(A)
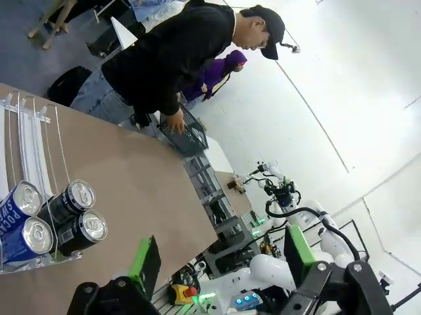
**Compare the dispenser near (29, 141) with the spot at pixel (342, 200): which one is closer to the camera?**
The dispenser near (29, 141)

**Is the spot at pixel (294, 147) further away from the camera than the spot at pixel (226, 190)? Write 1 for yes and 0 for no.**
1

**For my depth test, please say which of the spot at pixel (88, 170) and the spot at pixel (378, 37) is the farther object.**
The spot at pixel (378, 37)

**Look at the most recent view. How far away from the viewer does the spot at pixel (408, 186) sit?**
3.61 meters

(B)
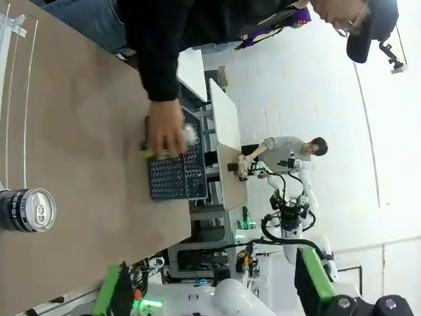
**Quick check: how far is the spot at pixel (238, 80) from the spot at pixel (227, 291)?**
4.36 meters

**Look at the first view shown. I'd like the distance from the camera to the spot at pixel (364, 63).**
3.94 meters

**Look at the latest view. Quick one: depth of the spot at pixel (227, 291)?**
0.92 meters

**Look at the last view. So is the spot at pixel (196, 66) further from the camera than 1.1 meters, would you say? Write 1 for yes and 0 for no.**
1

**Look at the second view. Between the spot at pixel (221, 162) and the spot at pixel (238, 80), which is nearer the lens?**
The spot at pixel (221, 162)

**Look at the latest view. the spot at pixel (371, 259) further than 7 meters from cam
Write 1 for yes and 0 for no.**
0

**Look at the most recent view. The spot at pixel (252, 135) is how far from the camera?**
4.77 meters

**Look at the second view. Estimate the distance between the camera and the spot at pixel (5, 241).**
0.41 meters

